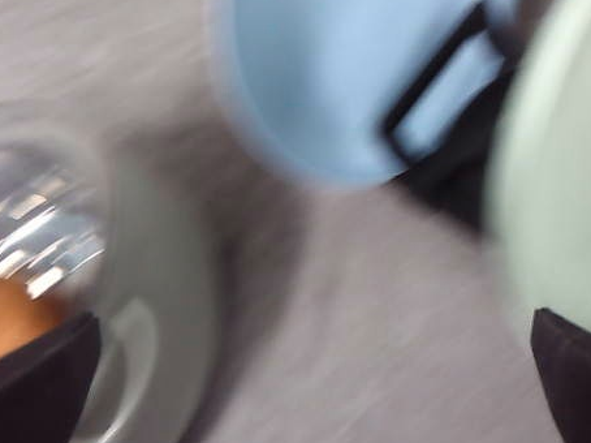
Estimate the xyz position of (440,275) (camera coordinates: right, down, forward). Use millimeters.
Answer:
(90, 33, 364)

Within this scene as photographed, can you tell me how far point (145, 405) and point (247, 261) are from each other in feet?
0.51

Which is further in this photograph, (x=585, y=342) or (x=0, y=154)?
(x=0, y=154)

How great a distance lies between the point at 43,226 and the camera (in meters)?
0.42

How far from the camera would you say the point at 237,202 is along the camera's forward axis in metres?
0.45

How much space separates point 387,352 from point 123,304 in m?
0.16

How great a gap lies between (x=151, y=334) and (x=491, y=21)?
0.26 metres

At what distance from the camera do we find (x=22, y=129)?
37.0cm

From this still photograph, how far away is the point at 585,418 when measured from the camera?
94mm

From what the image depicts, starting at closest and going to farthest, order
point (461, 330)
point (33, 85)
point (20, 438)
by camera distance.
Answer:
point (20, 438) < point (461, 330) < point (33, 85)

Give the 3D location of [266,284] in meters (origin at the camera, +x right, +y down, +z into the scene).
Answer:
(-0.020, 0.044, 0.412)

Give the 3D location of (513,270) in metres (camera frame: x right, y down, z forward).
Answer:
(0.082, 0.018, 0.220)

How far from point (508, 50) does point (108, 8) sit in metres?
0.44

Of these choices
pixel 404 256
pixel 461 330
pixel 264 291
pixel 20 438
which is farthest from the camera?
pixel 264 291

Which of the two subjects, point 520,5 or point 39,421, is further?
point 520,5

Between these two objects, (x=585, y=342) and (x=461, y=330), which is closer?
(x=585, y=342)

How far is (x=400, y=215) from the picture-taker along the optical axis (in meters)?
0.39

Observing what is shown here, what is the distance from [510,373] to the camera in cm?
32.7

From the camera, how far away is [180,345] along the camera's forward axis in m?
0.33

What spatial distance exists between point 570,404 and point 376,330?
272 millimetres

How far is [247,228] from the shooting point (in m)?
0.44

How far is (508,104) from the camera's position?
0.37 meters

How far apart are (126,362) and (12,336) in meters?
0.10
